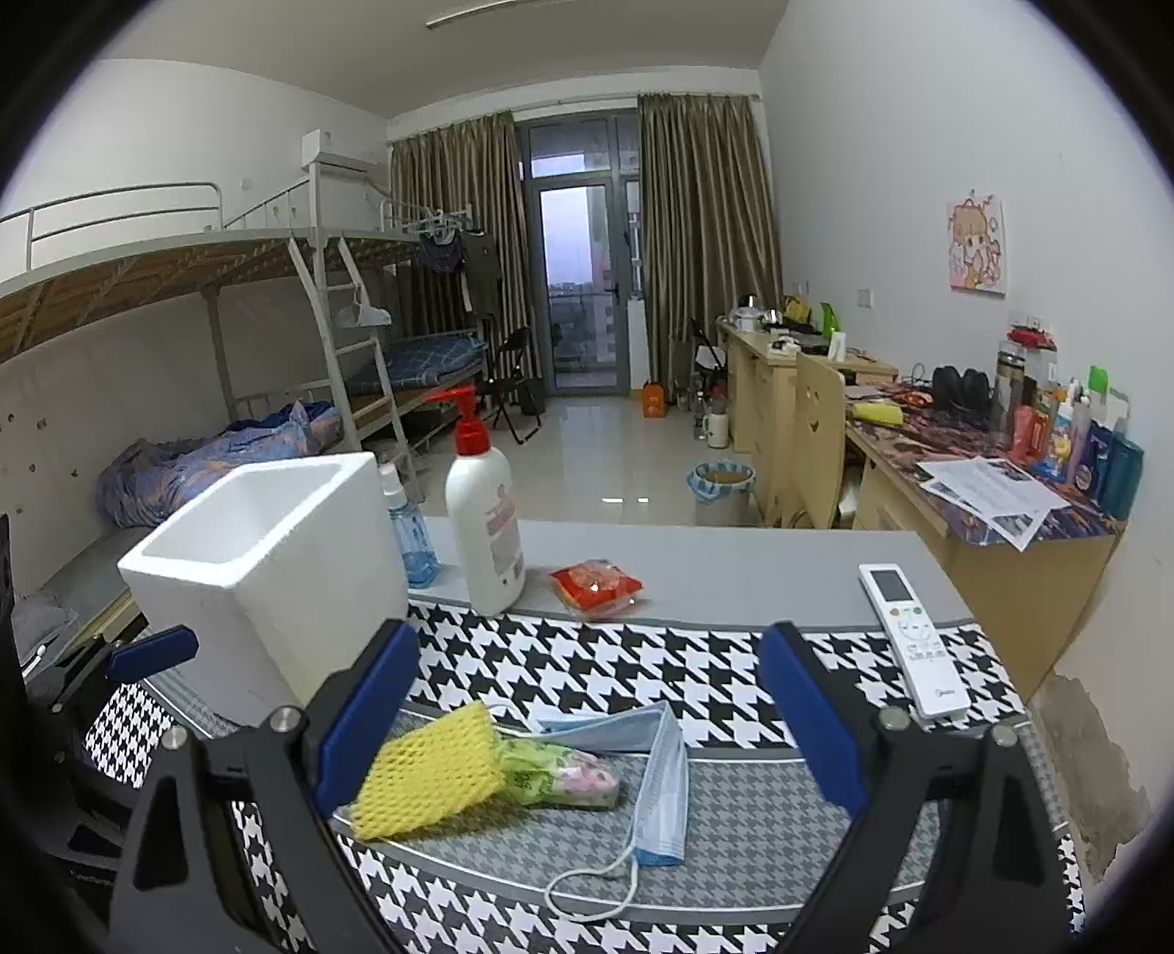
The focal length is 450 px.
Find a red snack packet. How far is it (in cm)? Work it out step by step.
Location: (596, 584)
Opposite edges: (557, 596), (639, 580)
Apparent size = sqrt((639 - 557)^2 + (596 - 580)^2) = 84 px
Real size ≈ 7.4 cm
Depth = focal length * real size / apparent size = 450 * 7.4 / 84 = 39.6 cm
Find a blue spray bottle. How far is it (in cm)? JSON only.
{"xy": [408, 536], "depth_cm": 41.8}
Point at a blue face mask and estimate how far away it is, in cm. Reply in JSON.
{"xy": [654, 756], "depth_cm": 21.7}
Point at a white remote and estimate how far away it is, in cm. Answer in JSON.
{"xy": [910, 650], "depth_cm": 27.6}
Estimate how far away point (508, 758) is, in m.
0.22
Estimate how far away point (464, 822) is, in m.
0.21
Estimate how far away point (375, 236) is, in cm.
199.0
